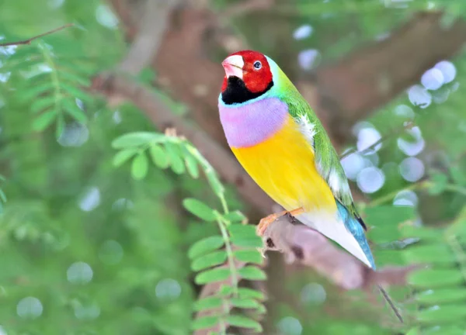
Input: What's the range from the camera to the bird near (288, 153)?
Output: About 15.5 inches.
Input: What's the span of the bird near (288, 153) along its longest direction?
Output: About 5.4 inches.
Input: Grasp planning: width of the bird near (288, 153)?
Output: About 1.5 inches.
